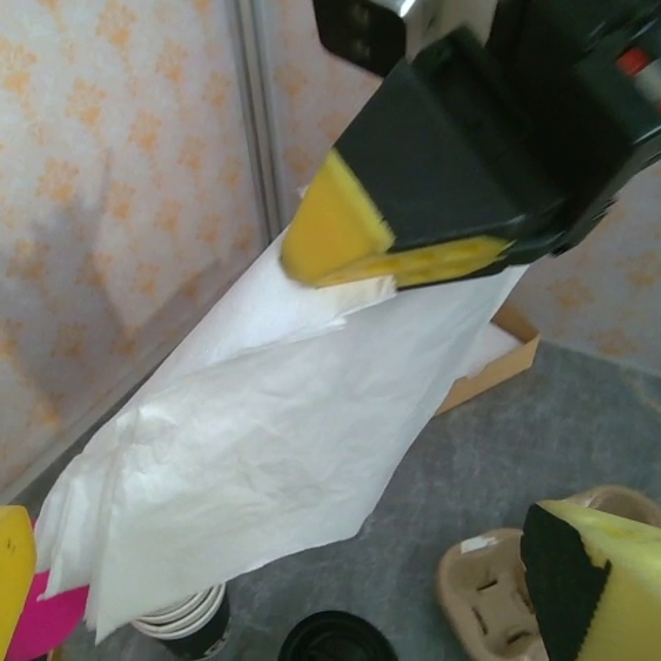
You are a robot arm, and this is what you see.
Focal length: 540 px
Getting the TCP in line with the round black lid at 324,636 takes 0.043 m to the right and 0.336 m down.
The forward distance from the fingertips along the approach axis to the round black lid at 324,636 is 0.213 m.
